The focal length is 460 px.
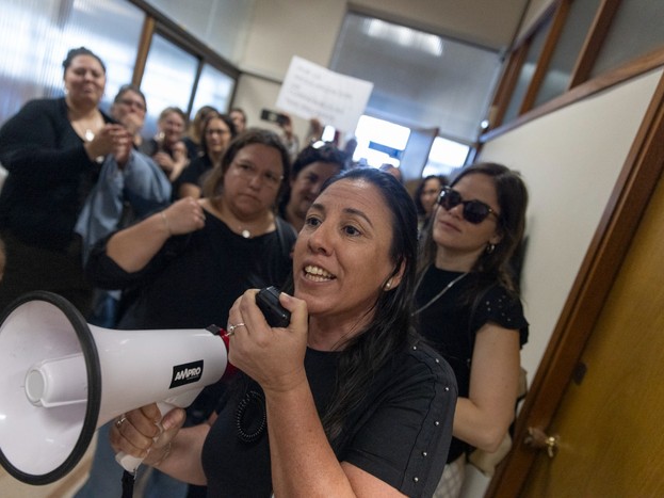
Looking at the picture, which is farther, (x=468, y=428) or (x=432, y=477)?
(x=468, y=428)

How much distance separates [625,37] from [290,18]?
15.3 ft

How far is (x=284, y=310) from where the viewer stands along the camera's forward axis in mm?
761

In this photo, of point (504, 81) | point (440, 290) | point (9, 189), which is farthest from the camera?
point (504, 81)

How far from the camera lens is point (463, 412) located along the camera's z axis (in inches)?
49.4

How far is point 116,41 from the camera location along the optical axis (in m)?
3.42

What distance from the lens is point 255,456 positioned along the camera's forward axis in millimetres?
955

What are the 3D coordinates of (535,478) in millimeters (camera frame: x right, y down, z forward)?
(693, 780, 1599)

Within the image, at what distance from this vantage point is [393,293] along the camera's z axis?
3.48 ft

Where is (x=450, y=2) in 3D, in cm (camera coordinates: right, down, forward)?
(139, -289, 549)

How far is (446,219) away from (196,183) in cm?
173

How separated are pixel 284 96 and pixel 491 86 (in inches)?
137

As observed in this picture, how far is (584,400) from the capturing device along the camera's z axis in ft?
4.69

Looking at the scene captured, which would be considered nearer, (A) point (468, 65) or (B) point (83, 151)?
(B) point (83, 151)

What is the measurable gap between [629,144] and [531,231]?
75 centimetres

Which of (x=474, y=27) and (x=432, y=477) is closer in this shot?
(x=432, y=477)

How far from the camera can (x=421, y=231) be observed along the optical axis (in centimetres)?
187

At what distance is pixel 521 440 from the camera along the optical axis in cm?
162

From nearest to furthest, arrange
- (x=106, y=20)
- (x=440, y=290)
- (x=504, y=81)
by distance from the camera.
(x=440, y=290) < (x=106, y=20) < (x=504, y=81)

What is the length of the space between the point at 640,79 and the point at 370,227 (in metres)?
1.20

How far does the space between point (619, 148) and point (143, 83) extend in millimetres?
3722

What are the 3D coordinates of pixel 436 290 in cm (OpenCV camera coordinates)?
(35, 14, 158)

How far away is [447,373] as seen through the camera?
35.1 inches
